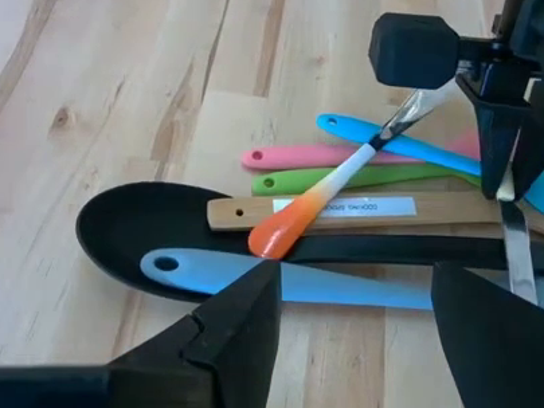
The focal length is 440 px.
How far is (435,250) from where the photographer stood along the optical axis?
25.6cm

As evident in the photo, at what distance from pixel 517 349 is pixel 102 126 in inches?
11.36

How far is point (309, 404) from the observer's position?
0.233 meters

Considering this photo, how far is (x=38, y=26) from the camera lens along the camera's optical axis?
1.100 ft

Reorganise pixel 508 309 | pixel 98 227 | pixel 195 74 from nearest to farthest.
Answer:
pixel 508 309
pixel 98 227
pixel 195 74

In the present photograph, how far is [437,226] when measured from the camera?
27.8cm

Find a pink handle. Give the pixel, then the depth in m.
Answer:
(276, 159), 0.291 m

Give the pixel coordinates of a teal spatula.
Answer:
(425, 145)

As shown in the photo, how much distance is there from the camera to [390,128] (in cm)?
28.8

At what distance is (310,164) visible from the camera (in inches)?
11.46

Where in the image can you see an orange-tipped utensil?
(316,206)

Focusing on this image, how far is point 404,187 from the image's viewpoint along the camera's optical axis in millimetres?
293

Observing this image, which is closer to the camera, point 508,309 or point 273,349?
point 508,309

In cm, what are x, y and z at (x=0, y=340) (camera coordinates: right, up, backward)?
(-13.7, -7.0, -23.7)

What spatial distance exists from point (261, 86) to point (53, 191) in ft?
0.514

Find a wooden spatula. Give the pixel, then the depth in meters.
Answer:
(425, 210), 0.274 meters

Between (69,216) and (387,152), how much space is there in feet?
0.665

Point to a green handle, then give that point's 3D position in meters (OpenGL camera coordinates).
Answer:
(293, 183), at (0.015, 0.013, -0.282)

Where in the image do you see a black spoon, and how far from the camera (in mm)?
(128,226), 241 mm

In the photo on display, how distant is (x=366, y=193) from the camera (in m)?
0.280

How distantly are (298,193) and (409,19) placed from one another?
123mm

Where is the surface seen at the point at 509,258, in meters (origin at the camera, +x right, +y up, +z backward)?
(0.147, -0.034, -0.254)

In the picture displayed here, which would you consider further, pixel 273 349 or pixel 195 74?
pixel 195 74
